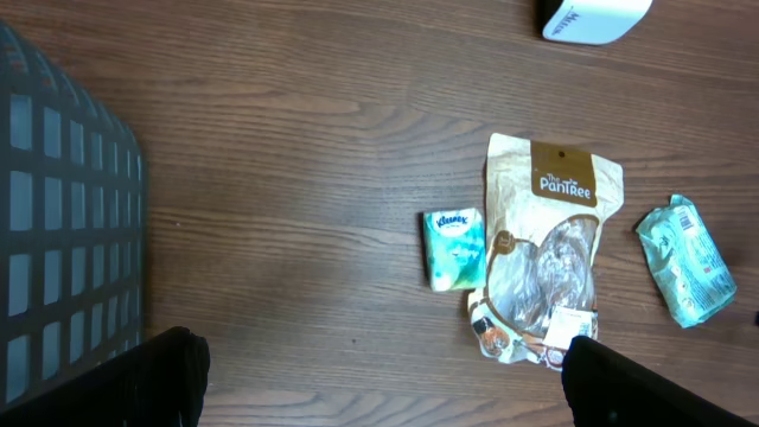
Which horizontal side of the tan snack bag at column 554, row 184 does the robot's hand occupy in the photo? Left.
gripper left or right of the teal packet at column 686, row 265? Left.
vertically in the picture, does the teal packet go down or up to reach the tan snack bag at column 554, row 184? Up.
